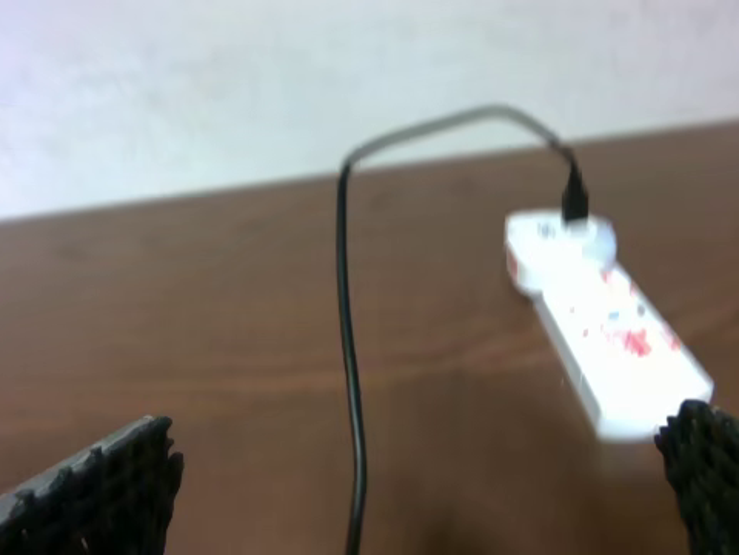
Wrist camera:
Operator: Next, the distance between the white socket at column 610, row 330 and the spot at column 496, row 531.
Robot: 13.3cm
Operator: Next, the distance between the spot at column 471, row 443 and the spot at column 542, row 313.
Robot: 10.7cm
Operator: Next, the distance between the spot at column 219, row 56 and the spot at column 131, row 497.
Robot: 53.7cm
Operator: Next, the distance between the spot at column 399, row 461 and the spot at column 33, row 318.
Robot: 36.3cm
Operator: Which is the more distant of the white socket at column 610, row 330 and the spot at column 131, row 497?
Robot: The white socket at column 610, row 330
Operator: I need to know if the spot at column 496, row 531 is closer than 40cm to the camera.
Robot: Yes
